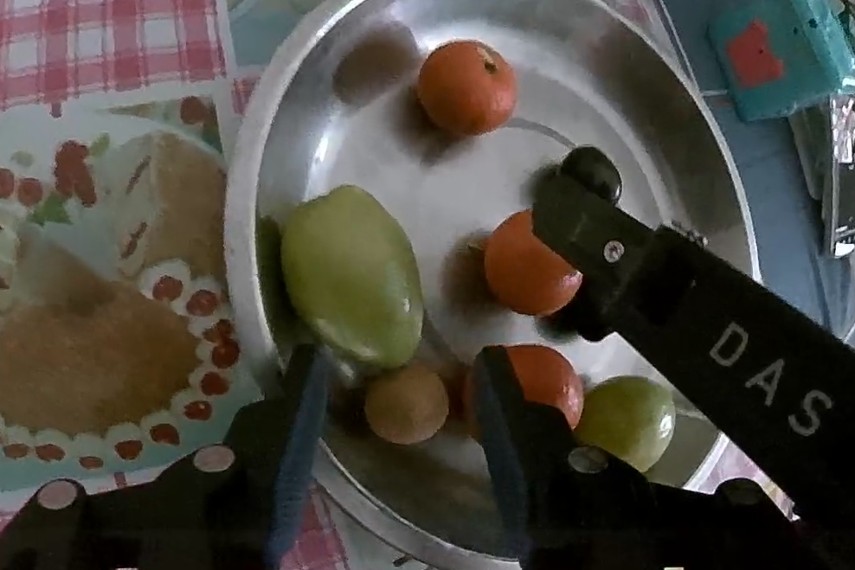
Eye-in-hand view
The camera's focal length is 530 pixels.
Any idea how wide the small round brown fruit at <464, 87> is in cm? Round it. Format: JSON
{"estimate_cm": 4}
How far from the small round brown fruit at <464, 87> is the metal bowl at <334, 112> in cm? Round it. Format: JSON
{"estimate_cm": 4}
